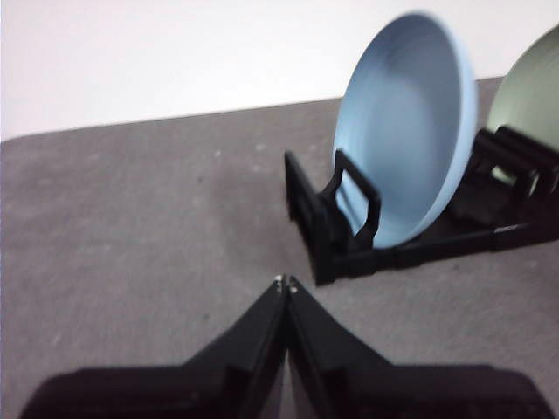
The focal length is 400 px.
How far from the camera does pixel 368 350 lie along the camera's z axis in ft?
0.28

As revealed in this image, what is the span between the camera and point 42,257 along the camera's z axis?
0.39 metres

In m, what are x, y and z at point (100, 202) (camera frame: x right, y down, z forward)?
(-0.225, -0.010, 0.481)

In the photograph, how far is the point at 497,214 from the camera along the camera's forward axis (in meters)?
0.37

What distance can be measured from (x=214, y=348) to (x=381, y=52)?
35.7cm

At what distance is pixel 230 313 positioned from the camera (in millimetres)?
318

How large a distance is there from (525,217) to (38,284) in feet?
1.46

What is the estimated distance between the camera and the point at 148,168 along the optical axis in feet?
1.82

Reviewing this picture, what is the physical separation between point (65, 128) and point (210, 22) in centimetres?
32.1

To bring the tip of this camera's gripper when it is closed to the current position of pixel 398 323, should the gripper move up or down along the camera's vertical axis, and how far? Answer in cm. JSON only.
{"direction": "down", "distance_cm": 5.6}

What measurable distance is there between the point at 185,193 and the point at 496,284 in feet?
1.14

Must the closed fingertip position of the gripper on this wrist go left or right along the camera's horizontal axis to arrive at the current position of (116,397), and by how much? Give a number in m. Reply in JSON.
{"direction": "left", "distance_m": 0.023}

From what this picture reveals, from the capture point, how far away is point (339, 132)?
43.3 centimetres

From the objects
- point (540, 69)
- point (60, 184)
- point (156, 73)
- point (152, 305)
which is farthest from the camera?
point (156, 73)

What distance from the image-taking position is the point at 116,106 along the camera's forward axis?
0.71 metres

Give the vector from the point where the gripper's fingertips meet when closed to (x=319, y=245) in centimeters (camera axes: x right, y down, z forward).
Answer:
(2.6, -0.1, 19.8)

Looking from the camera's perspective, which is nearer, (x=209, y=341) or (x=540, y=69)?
(x=209, y=341)

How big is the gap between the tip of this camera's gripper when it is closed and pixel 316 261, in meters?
0.21

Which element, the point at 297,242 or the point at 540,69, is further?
the point at 540,69

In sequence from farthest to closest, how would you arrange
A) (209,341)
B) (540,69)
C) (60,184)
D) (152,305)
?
(60,184), (540,69), (152,305), (209,341)

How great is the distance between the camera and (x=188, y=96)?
0.73 metres

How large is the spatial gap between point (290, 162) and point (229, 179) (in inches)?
5.95

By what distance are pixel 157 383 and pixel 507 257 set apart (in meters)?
0.37

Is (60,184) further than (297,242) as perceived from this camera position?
Yes

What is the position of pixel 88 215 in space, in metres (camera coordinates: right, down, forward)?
(-0.227, 0.006, 0.458)

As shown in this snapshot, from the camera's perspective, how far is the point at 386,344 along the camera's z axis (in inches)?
11.25

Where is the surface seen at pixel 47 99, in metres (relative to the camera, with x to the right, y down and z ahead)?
(-0.409, -0.189, 0.682)
